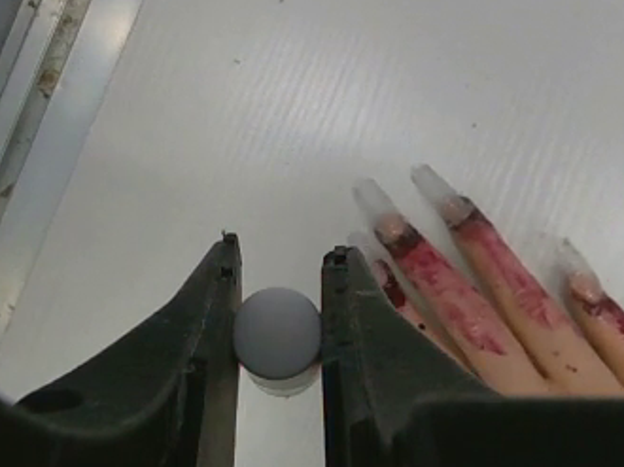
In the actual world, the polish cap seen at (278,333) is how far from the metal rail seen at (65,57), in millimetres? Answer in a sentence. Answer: Going straight from the polish cap seen at (278,333) to the metal rail seen at (65,57) covers 214 millimetres.
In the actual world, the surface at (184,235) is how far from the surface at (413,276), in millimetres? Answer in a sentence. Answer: Going straight from the surface at (184,235) to the surface at (413,276) covers 87 millimetres.
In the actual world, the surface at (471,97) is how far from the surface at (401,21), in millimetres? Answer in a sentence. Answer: Going straight from the surface at (471,97) to the surface at (401,21) covers 39 millimetres.
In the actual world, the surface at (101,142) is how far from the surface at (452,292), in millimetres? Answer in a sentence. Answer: Going straight from the surface at (101,142) to the surface at (452,292) covers 141 millimetres.
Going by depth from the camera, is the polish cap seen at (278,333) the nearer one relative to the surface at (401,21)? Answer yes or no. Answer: Yes
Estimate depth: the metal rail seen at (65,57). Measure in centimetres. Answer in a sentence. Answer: From where the picture was taken, the metal rail seen at (65,57) is about 29.4 centimetres away.
